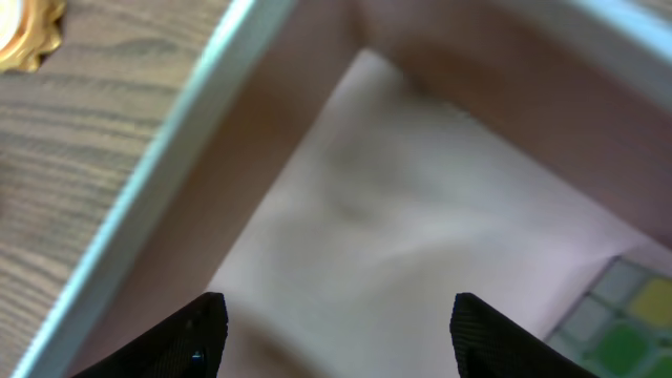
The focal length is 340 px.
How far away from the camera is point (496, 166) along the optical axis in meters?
0.138

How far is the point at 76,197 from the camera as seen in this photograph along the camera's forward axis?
0.542 ft

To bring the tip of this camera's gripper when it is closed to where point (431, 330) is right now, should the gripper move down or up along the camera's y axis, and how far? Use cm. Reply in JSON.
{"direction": "down", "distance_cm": 2.7}

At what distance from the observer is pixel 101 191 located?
164 millimetres

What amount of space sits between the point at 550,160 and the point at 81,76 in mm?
212

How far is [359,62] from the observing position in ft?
0.464

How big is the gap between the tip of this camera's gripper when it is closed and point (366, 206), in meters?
0.059

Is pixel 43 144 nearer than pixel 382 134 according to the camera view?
No

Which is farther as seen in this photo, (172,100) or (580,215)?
(172,100)

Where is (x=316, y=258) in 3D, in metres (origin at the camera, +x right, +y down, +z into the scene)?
(-0.007, 0.031, 0.151)

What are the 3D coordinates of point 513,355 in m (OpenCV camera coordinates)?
(0.034, 0.031, 0.063)

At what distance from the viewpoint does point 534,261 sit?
140 millimetres

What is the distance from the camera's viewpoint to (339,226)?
0.486 feet

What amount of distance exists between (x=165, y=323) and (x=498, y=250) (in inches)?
4.93

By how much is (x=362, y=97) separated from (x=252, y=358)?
0.129 meters

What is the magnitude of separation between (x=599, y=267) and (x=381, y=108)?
0.109 meters

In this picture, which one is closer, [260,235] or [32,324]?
[260,235]

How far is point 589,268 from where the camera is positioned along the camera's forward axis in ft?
0.449

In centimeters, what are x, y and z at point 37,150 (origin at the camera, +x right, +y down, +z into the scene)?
(-14.5, -1.8, 16.5)

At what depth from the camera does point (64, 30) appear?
0.522 ft

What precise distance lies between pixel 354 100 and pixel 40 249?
172mm

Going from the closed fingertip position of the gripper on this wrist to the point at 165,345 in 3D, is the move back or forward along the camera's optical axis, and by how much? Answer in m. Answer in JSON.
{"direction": "back", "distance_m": 0.029}

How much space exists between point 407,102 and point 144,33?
124 mm

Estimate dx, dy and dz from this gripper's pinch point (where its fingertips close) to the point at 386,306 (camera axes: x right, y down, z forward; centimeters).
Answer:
(2.4, 1.7, 5.4)

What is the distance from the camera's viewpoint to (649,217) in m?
0.133
